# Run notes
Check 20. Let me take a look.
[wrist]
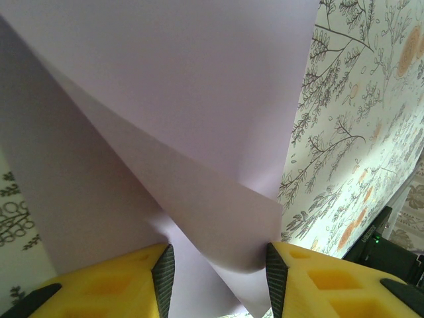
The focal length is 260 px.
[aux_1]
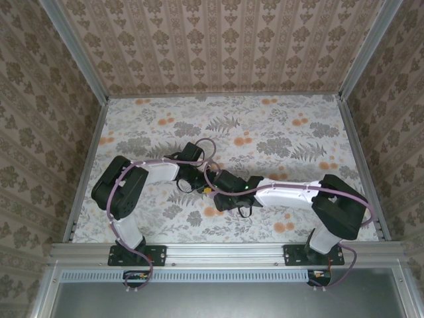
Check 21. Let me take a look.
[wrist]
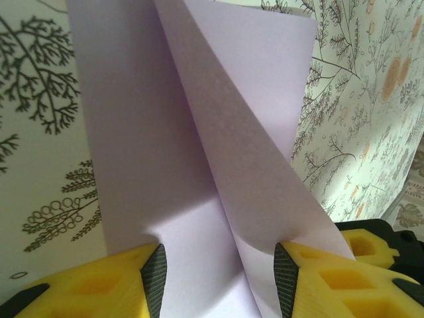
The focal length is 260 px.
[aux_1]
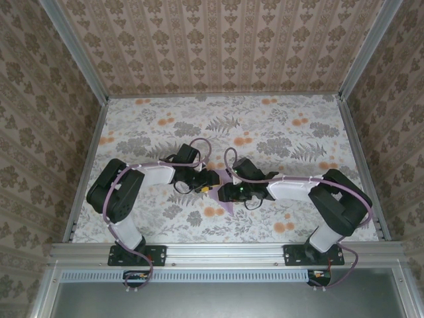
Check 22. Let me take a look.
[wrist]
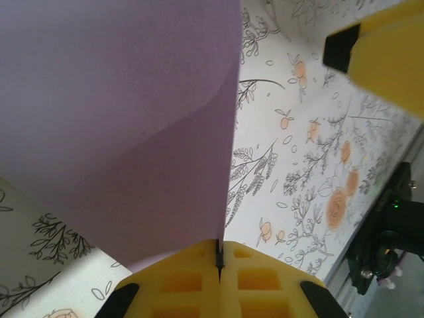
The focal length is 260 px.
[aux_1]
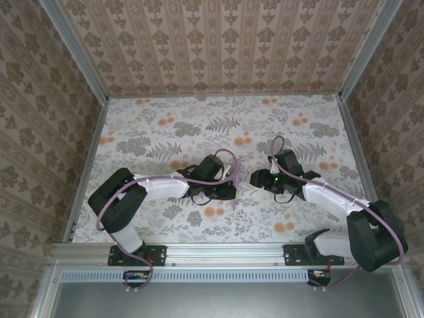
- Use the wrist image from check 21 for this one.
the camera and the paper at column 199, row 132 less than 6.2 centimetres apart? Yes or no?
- No.
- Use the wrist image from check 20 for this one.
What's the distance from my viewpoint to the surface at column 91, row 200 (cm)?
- Around 6.6 centimetres.
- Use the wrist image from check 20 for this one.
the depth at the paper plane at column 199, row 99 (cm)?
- Around 7.9 centimetres.
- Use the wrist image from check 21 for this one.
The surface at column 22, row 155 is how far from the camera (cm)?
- Around 5.5 centimetres.
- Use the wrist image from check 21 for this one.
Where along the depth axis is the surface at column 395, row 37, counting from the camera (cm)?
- Around 20.1 centimetres.
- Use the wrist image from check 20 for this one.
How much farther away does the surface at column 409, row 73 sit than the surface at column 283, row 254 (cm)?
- Around 15.5 centimetres.
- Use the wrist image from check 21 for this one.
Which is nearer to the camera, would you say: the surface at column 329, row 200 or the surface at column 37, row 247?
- The surface at column 37, row 247.
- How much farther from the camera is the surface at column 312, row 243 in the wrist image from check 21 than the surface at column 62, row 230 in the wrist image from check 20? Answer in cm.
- 3.1 centimetres.
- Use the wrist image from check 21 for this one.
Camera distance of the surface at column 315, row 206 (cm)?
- Around 8.6 centimetres.
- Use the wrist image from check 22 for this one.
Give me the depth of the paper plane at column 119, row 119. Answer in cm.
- Around 10.2 centimetres.
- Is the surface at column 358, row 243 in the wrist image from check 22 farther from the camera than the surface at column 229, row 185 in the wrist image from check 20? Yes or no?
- Yes.
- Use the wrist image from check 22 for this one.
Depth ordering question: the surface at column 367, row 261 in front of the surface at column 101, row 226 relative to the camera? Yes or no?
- No.
